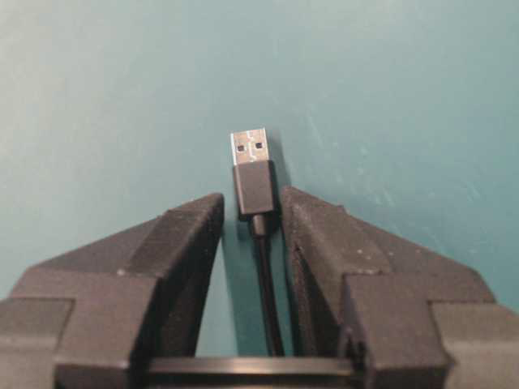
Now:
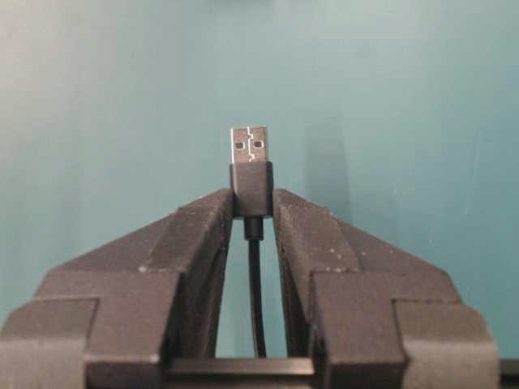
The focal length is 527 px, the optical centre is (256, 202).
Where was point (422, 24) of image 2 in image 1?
out of view
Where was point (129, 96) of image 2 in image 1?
out of view
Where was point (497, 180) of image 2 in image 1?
out of view
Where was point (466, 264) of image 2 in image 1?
out of view
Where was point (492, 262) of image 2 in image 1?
out of view
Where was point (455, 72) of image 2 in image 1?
out of view
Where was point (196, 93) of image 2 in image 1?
out of view
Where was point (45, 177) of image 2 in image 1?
out of view
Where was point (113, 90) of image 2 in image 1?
out of view
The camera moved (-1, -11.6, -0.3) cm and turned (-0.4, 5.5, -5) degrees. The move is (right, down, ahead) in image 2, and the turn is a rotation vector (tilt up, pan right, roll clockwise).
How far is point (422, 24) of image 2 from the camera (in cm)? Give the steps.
Same point in image 1: out of view, so can't triangulate
Depth by eye: about 22.0 cm
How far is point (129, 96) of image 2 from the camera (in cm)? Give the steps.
Same point in image 1: out of view, so can't triangulate
Depth by eye: about 22.7 cm
